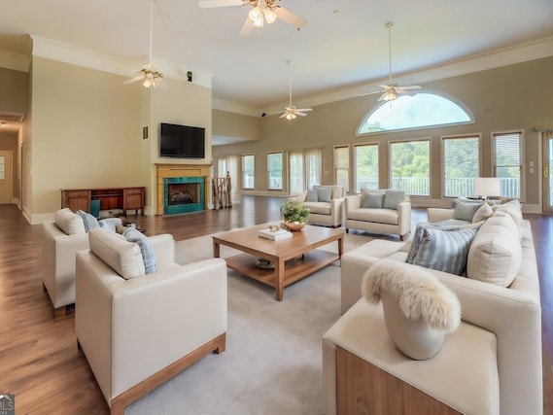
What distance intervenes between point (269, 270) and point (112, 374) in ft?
6.14

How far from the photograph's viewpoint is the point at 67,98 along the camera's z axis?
21.0 feet

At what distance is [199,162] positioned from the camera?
8431 mm

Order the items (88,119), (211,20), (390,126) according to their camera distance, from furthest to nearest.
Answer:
(390,126)
(88,119)
(211,20)

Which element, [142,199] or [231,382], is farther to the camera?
[142,199]

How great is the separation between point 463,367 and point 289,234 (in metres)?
2.31

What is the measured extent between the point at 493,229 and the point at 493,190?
3.75 m

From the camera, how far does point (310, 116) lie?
37.0 ft

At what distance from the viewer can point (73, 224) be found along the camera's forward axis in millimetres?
2242

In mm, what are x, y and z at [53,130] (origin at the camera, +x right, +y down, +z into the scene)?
(-5069, -1748, 6258)

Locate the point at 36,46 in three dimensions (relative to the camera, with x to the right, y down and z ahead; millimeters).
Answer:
(-5150, -3459, 5878)

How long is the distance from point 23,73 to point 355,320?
9368 millimetres

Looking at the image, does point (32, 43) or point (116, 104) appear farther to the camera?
point (116, 104)

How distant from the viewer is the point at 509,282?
1384mm

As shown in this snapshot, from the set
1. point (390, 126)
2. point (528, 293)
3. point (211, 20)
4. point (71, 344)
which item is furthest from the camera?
point (390, 126)

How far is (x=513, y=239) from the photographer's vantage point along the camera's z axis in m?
1.57

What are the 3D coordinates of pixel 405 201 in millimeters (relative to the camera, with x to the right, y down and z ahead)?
(2197, -100, 4985)

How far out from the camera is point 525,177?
7.49 metres

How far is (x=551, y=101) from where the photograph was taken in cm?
705

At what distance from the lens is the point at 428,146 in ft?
29.2

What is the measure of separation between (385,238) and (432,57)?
18.3ft

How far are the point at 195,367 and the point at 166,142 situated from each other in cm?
694

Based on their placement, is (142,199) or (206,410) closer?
(206,410)
